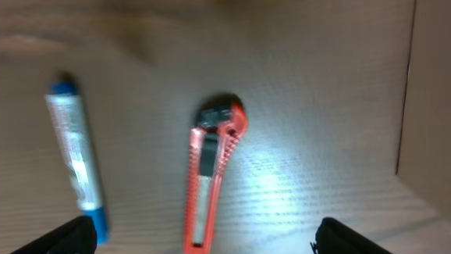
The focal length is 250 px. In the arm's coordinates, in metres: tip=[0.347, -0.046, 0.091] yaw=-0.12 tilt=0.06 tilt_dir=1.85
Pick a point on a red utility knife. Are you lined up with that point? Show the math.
Red utility knife: at (221, 123)
Where the gripper would land: (205, 141)
Offset right in the picture ~ 0.011 m
Offset up in the picture ~ 0.012 m
Picture right, in the arm's axes = (cos(yaw), sin(yaw)) = (cos(-0.12), sin(-0.12)) = (0.993, -0.120)
Picture up, in the arm's axes = (-sin(yaw), cos(yaw)) = (0.120, 0.993)
Move = offset right * picture right + offset up * picture up = 0.011 * (0.993, -0.120) + 0.012 * (0.120, 0.993) = (0.012, 0.011) m
Target = tip + move = (0.347, -0.046) + (0.012, 0.011) = (0.359, -0.035) m
Length of the move = sqrt(0.012**2 + 0.011**2) = 0.016 m
Lined up (within 0.02 m)? 0.016 < 0.02, so yes
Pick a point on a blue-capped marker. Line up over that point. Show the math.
Blue-capped marker: at (63, 98)
Where the gripper would land: (205, 141)
Offset right in the picture ~ -0.092 m
Offset up in the picture ~ 0.029 m
Picture right, in the arm's axes = (cos(yaw), sin(yaw)) = (cos(-0.12), sin(-0.12)) = (0.993, -0.120)
Picture up, in the arm's axes = (-sin(yaw), cos(yaw)) = (0.120, 0.993)
Move = offset right * picture right + offset up * picture up = -0.092 * (0.993, -0.120) + 0.029 * (0.120, 0.993) = (-0.088, 0.040) m
Target = tip + move = (0.347, -0.046) + (-0.088, 0.040) = (0.259, -0.006) m
Length of the move = sqrt((-0.088)**2 + 0.040**2) = 0.097 m
Lined up before the move (within 0.02 m)? 0.097 >= 0.02, so no
